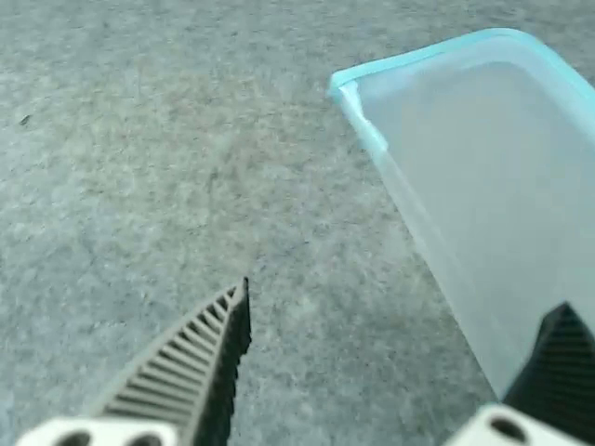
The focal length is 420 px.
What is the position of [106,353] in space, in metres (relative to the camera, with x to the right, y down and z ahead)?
(-0.093, 0.063, 0.207)

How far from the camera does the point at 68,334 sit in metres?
0.214

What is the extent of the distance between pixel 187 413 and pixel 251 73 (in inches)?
9.91

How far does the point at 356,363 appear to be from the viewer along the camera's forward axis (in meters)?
0.193

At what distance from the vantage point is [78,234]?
24.0 cm

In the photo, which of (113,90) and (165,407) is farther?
(113,90)

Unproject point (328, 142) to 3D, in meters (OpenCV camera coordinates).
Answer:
(0.020, -0.050, 0.251)

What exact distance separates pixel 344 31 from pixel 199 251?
0.609ft

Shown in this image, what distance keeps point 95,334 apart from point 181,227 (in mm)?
69

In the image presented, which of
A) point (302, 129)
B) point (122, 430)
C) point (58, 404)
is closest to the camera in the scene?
point (122, 430)

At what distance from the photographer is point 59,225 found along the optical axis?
0.801 ft

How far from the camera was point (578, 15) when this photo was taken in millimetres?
280

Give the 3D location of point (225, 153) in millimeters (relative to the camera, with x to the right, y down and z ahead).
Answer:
(-43, -44, 255)

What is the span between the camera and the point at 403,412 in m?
0.182

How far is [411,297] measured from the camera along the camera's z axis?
203 millimetres

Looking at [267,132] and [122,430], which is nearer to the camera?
[122,430]

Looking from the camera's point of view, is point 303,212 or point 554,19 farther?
point 554,19

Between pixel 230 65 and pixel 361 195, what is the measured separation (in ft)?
0.449

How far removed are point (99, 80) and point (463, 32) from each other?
0.826ft

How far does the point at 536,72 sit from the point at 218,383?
10.04 inches

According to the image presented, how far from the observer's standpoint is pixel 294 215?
0.758 ft

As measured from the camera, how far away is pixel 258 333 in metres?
0.203

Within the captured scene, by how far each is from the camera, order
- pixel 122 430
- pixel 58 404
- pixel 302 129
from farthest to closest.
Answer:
pixel 302 129 → pixel 58 404 → pixel 122 430
